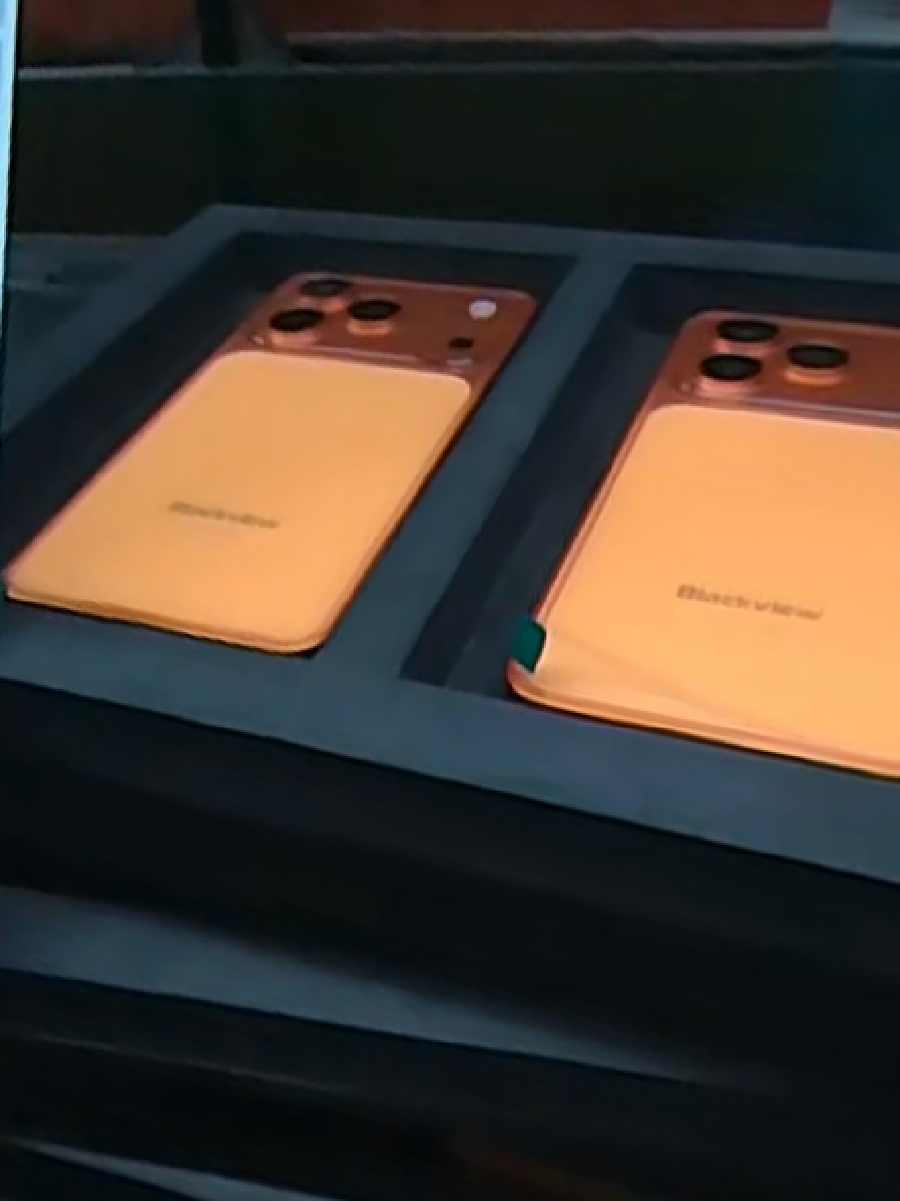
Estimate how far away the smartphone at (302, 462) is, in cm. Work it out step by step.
Edges: (7, 594), (533, 300)
Actual size across the line of sight ≈ 14.1 cm
Size in pixels = √((533 − 7)² + (594 − 300)²) = 603 px
Focal length ≈ 1390 px
Distance = focal length × actual size / size in pixels = 1390 × 14.1 / 603 = 32.5 cm
